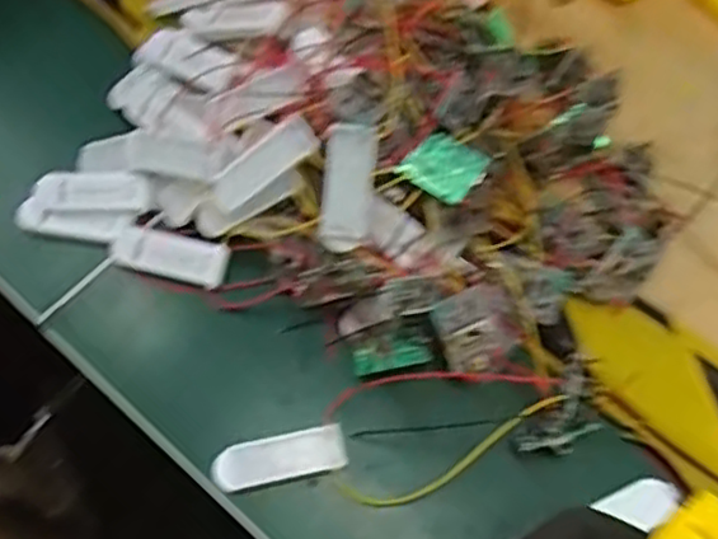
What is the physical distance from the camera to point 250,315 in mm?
410

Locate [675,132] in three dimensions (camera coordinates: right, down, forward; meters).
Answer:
(0.172, -0.074, 0.443)

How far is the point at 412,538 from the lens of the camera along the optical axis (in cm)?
37.4

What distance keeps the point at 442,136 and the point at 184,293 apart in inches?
5.95

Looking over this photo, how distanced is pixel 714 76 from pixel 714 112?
24 mm

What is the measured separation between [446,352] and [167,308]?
144 millimetres

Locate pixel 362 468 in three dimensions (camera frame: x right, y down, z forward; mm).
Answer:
(2, 92, 376)

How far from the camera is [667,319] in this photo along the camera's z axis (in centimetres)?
39.5

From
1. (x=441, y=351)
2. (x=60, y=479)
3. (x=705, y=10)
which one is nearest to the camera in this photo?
(x=441, y=351)

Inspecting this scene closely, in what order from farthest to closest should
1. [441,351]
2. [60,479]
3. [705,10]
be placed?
1. [60,479]
2. [705,10]
3. [441,351]

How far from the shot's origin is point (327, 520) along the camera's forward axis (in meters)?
0.37

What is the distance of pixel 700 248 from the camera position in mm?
412

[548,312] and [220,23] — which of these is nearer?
[548,312]

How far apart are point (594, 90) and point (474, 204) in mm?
104

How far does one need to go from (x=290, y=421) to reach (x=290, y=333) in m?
0.04

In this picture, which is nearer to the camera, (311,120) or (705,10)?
(311,120)

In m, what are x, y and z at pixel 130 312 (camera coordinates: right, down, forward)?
(-0.116, 0.022, 0.412)

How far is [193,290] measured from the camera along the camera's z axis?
0.41m

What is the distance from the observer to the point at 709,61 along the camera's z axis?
46.2 cm

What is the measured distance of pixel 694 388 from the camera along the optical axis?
0.38m

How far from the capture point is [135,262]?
41.0 centimetres

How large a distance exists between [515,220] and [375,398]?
11.0 cm

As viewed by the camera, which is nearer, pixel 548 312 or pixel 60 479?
pixel 548 312
